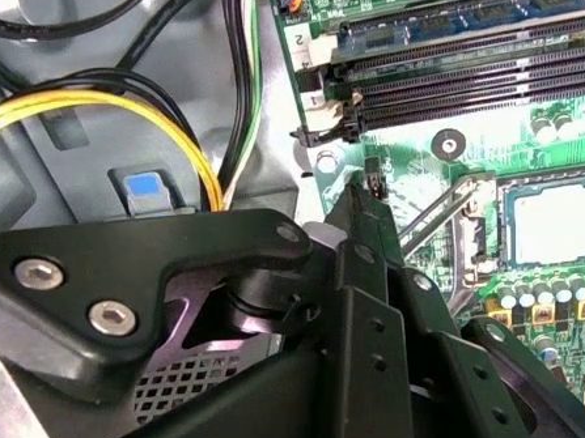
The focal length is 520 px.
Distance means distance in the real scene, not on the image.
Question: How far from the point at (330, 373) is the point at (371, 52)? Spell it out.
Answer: Nine centimetres.

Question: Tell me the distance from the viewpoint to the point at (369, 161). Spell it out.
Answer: Nineteen centimetres.

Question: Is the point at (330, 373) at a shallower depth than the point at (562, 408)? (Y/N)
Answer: Y.

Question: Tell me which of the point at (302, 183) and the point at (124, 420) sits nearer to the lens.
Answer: The point at (124, 420).

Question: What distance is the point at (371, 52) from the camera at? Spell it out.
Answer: Fourteen centimetres.

